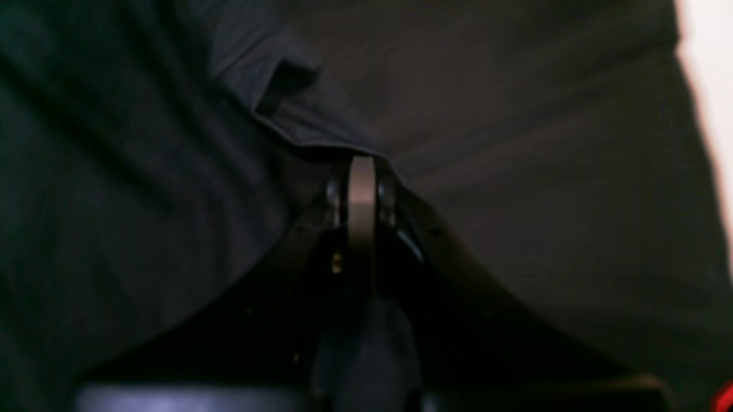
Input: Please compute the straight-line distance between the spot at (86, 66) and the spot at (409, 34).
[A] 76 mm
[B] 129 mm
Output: B
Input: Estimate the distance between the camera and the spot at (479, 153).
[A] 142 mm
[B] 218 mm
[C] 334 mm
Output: A
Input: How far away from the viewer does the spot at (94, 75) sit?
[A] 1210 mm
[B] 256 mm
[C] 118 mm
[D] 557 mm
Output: C
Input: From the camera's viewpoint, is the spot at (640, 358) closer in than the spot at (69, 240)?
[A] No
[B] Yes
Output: A
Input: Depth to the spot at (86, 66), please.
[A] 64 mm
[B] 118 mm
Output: B
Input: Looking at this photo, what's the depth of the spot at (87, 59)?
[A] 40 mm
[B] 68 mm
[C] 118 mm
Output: C
